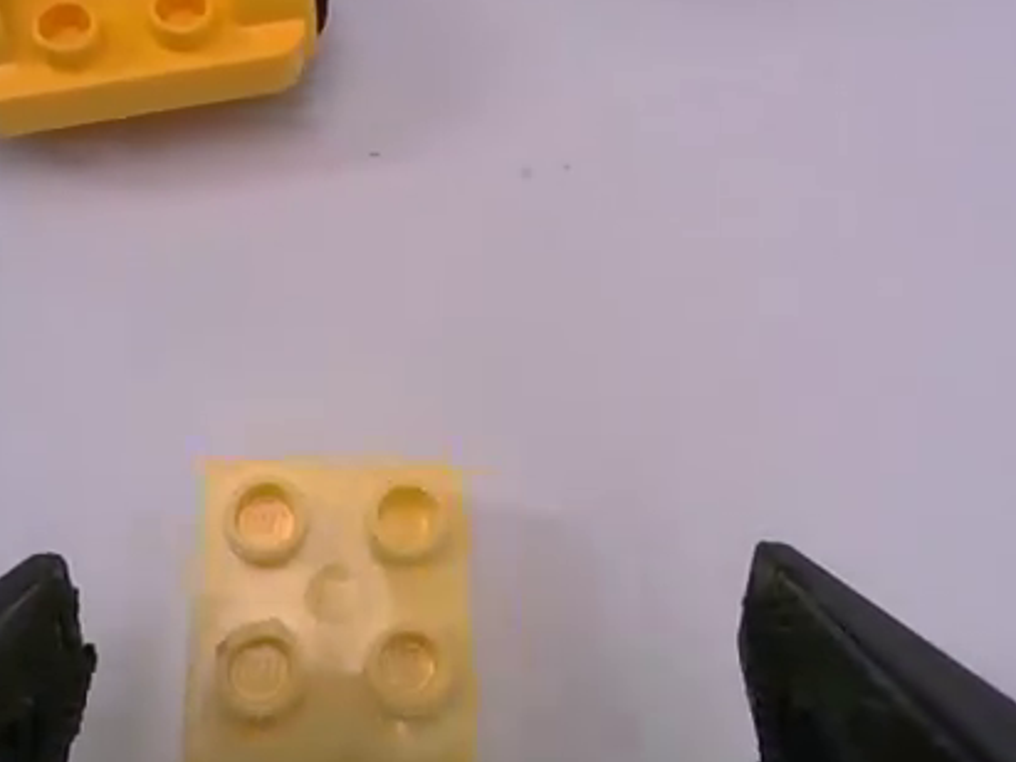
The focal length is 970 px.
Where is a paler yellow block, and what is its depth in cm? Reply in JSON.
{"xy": [330, 721], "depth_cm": 10.2}
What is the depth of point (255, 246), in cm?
15.3
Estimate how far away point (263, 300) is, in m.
0.15
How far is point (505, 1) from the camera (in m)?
0.18
